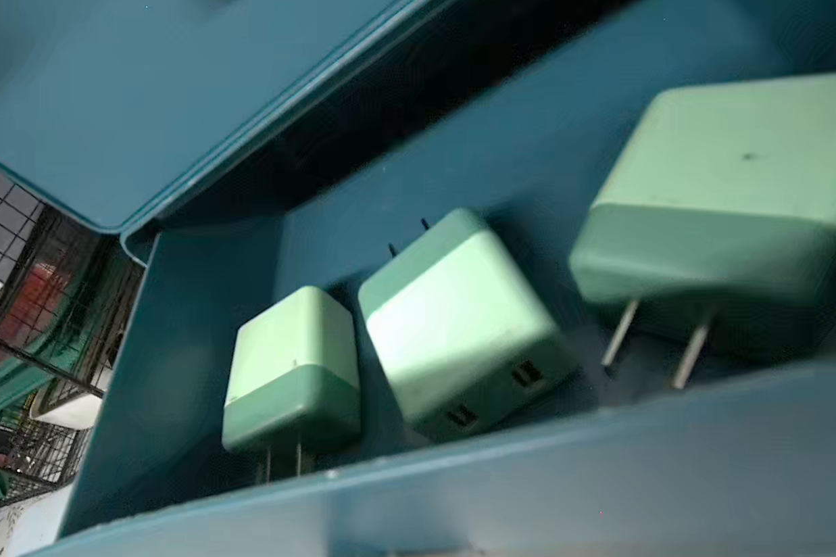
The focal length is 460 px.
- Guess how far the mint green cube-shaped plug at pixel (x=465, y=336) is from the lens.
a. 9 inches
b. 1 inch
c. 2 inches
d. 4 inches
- d.
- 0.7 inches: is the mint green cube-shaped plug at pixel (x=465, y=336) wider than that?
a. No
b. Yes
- b.
